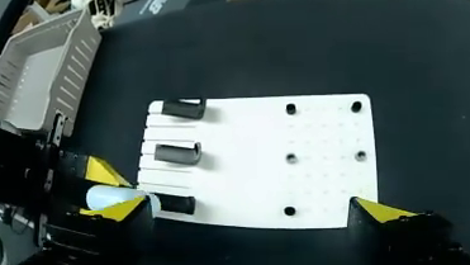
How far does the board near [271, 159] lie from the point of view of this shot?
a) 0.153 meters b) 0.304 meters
b
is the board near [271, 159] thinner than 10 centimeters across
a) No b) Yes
a
